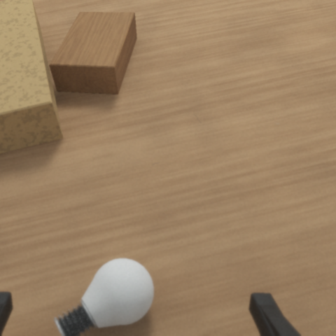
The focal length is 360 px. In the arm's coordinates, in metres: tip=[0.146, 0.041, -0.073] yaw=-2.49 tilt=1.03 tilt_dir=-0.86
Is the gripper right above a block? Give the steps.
Block: at (95, 53)
Spot straight below the gripper: (134, 314)
Error right in the picture ≈ -0.024 m
Error up in the picture ≈ 0.159 m
Picture right, in the arm's axes = (cos(yaw), sin(yaw)) = (cos(-2.49), sin(-2.49)) = (-0.795, -0.606)
Picture up, in the arm's axes = (-sin(yaw), cos(yaw)) = (0.606, -0.795)
Move = error right · picture right + error up · picture up = -0.024 · (-0.795, -0.606) + 0.159 · (0.606, -0.795) = (0.115, -0.112) m
Target = tip + move = (0.146, 0.041) + (0.115, -0.112) = (0.261, -0.071) m
Distance to move = √(0.115² + (-0.112)²) = 0.161 m
Lined up (within 0.02 m)? 0.161 ≥ 0.02, so no
